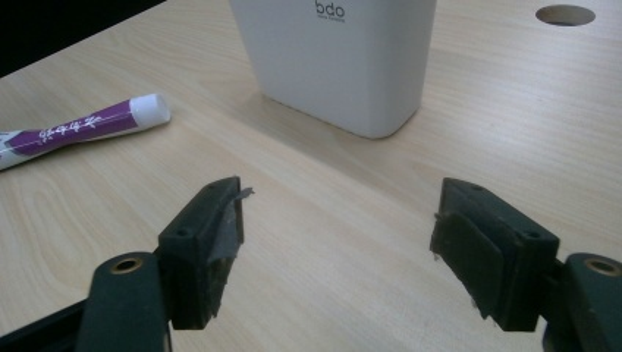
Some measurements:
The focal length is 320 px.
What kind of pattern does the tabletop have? Light wood grain
Depth estimate for pixel (x=401, y=222), please. Answer in m. Round it. Number only. 0.19
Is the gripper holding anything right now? No, its jaws are open with nothing between them.
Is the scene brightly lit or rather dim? Rather dim, with soft shadows
Tell me which of the spot at (x=338, y=59) and pixel (x=91, y=60) sits nearer to the lens. spot at (x=338, y=59)
